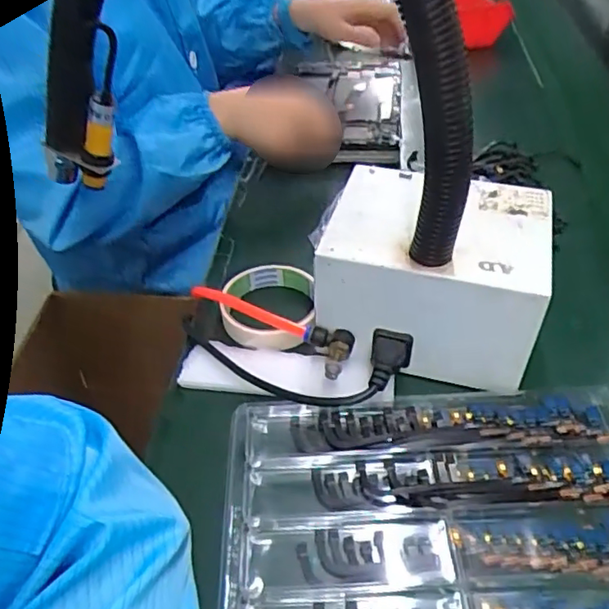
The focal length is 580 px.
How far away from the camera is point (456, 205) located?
36.2 cm

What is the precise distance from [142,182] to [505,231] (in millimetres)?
356

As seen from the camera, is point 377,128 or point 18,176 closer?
point 18,176

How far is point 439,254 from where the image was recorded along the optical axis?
38.3 cm

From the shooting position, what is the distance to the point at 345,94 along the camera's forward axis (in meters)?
0.79

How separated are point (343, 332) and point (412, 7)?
0.23m

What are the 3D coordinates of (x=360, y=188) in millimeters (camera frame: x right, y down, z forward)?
(44, -92, 458)

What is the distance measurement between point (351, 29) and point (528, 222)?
1.498 feet

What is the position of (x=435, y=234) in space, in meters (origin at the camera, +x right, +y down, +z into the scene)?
(0.086, -0.046, 0.381)

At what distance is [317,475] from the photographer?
386mm

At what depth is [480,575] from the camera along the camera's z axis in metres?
0.33

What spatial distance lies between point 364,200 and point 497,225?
9.9 cm

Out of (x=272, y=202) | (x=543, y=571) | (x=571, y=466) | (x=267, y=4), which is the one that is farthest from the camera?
(x=267, y=4)

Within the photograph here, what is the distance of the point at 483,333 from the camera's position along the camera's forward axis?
40.0cm

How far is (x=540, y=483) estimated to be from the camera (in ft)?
1.21

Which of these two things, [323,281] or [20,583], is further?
[323,281]

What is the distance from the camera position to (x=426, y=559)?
34.0 centimetres

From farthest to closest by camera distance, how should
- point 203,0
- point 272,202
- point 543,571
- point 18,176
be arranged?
1. point 203,0
2. point 272,202
3. point 18,176
4. point 543,571

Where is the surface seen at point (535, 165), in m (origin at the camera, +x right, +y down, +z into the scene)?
(0.269, -0.162, 0.673)

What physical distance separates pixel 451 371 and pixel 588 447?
0.10m

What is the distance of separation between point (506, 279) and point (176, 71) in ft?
1.69

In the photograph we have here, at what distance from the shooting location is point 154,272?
2.531ft

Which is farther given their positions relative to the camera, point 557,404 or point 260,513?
point 557,404
